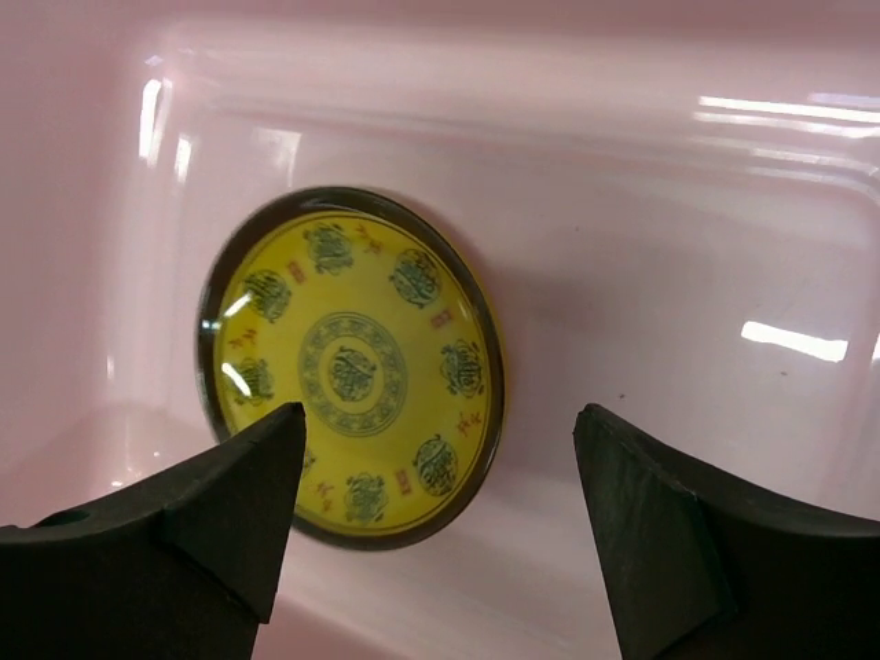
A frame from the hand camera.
**The gripper tips — how far from the dark yellow-rimmed plate seen at column 344, row 310?**
About 9.7 cm

